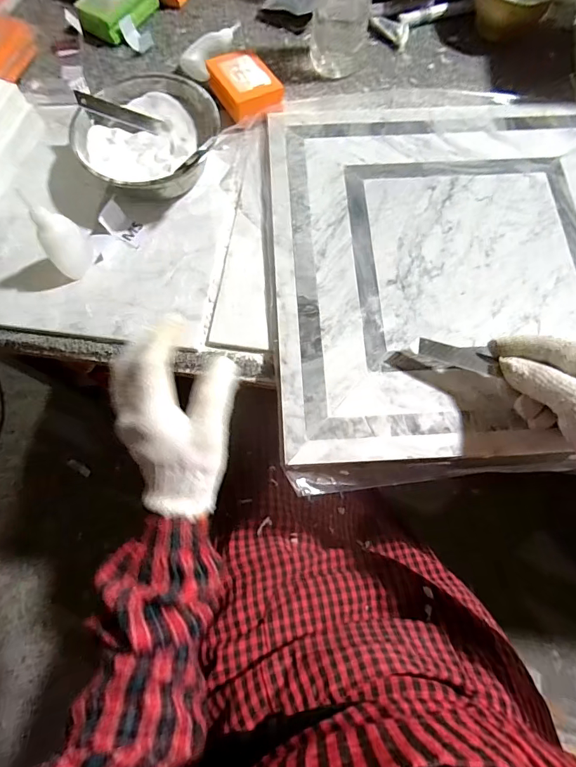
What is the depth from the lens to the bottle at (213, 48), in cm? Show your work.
Edge pixels: (239, 22), (196, 81)
Actual size across the view ≈ 9.2 cm
Size in pixels = √((239 − 196)² + (81 − 22)²) = 73 px
Focal length ≈ 410 px
Distance from the camera = focal length × actual size / size in pixels = 410 × 9.2 / 73 = 51.7 cm
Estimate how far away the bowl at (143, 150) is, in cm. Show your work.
Edge pixels: (68, 131), (220, 131)
Actual size across the view ≈ 16.3 cm
Size in pixels = 220 − 68 = 152 px
Distance from the camera = focal length × actual size / size in pixels = 410 × 16.3 / 152 = 44.0 cm
